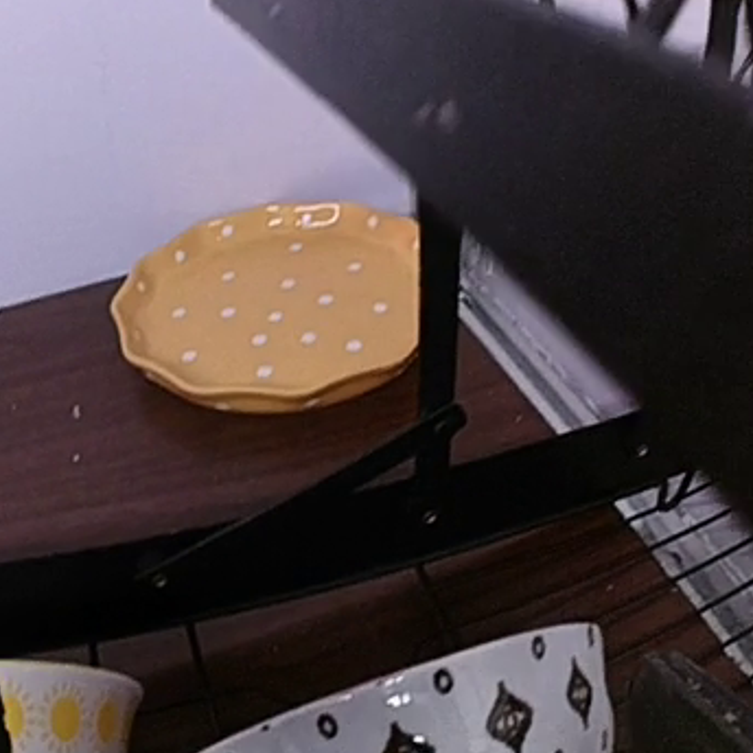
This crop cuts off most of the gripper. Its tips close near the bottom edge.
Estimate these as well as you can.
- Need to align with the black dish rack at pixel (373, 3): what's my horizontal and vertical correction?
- right 0.2 in and up 3.5 in
